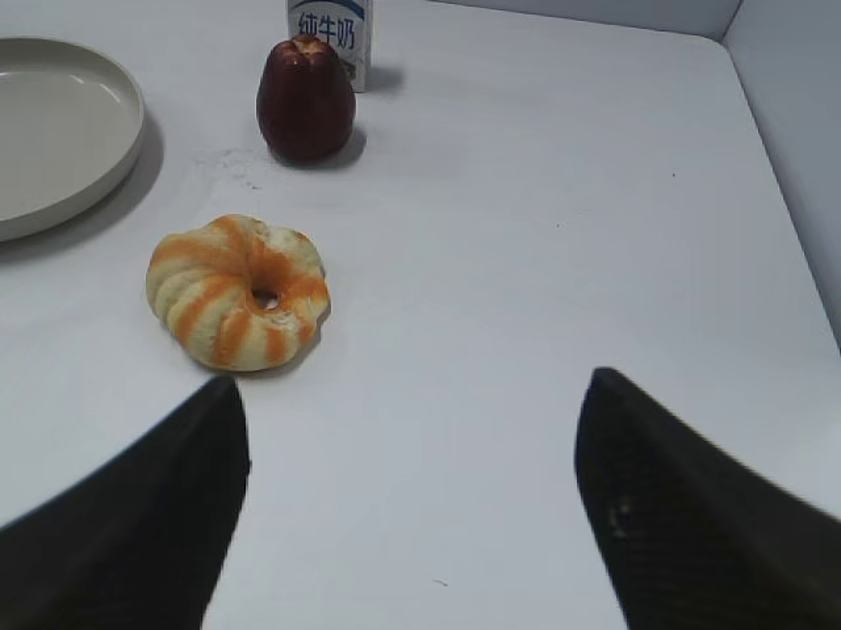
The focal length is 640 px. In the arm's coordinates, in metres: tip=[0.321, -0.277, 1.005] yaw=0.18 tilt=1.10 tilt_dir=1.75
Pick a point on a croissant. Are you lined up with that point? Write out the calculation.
Croissant: pixel (238, 290)
Going straight down, the gripper lands: below the picture
Error right in the picture ≈ -0.099 m
Error up in the picture ≈ 0.181 m
Picture right, in the arm's axes = (cos(yaw), sin(yaw)) = (cos(0.18), sin(0.18)) = (0.984, 0.179)
Picture up, in the arm's axes = (-sin(yaw), cos(yaw)) = (-0.179, 0.984)
Move = error right × picture right + error up × picture up = -0.099 × (0.984, 0.179) + 0.181 × (-0.179, 0.984) = (-0.130, 0.160) m
New position = tip + move = (0.321, -0.277) + (-0.130, 0.160) = (0.191, -0.117) m
Length of the move = √((-0.130)² + 0.160²) = 0.206 m
Lined up (within 0.02 m)? 0.206 ≥ 0.02, so no
